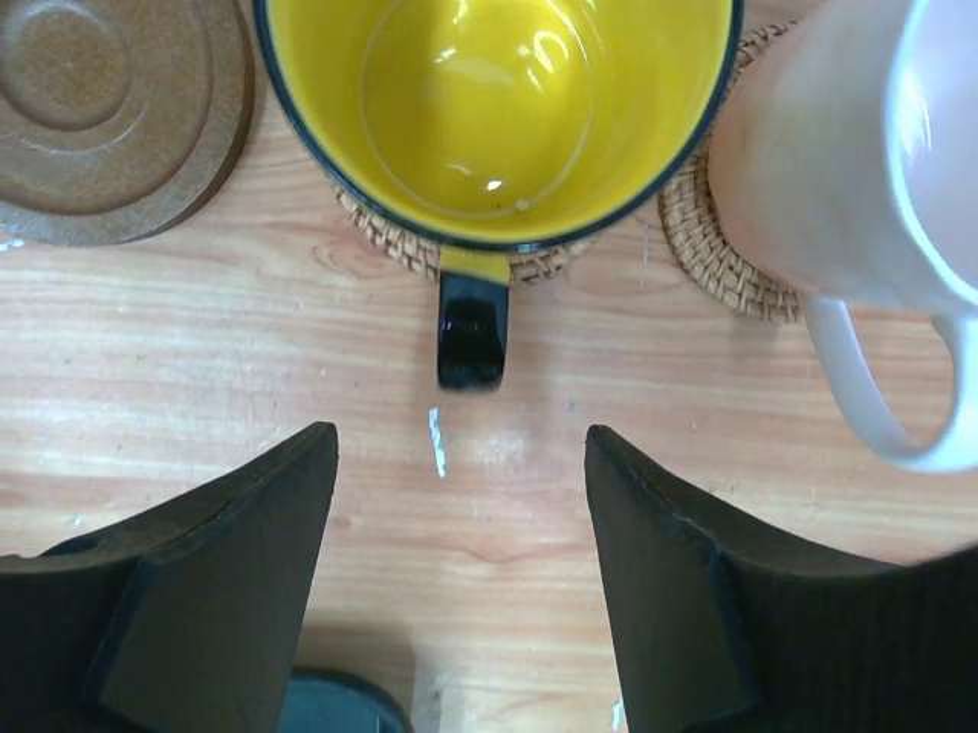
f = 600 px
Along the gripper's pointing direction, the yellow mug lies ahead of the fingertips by 9.9 cm.
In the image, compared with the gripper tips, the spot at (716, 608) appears lower.
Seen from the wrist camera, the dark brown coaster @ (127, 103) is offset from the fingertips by 10.2 cm to the left.
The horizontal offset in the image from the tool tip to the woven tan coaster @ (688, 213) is 7.6 cm to the right.
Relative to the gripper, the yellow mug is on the right.
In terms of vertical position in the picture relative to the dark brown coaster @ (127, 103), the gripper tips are further down.
